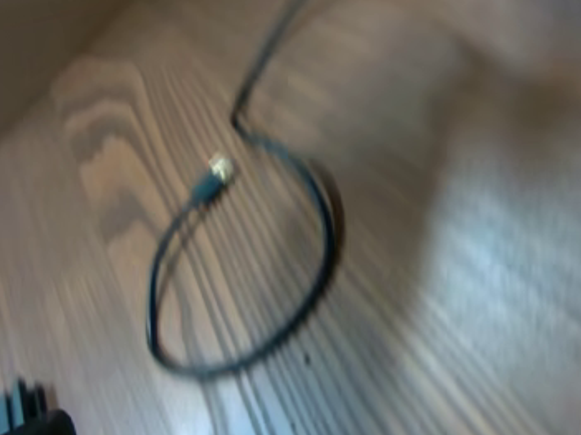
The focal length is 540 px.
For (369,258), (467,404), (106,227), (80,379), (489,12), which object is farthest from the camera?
(106,227)

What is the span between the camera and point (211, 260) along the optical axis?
0.342m

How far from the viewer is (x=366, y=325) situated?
255 mm

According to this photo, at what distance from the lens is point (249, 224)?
1.110ft

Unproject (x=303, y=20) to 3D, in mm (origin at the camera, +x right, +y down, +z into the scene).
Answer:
(11, -150, 419)

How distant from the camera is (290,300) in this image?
0.290m

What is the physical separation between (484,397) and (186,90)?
0.356 metres

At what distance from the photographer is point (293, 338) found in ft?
0.905

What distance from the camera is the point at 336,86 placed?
1.171ft

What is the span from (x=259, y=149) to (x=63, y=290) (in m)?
0.190

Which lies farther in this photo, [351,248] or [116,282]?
[116,282]

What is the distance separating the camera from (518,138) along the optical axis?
0.259 metres

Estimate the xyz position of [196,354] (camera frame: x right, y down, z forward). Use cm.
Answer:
(-5.3, 7.9, 31.0)

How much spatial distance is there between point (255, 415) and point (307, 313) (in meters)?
0.057

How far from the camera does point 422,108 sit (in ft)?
0.998

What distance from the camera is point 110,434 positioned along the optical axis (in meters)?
0.318

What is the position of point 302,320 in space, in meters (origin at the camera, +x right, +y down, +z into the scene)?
(0.007, 0.054, 0.279)

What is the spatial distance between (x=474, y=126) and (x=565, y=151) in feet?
0.167

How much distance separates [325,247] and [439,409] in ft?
0.360

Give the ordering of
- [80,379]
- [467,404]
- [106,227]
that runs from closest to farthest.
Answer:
[467,404]
[80,379]
[106,227]

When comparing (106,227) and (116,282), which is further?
(106,227)

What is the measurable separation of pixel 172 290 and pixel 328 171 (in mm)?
126

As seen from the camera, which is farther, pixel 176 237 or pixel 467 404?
pixel 176 237
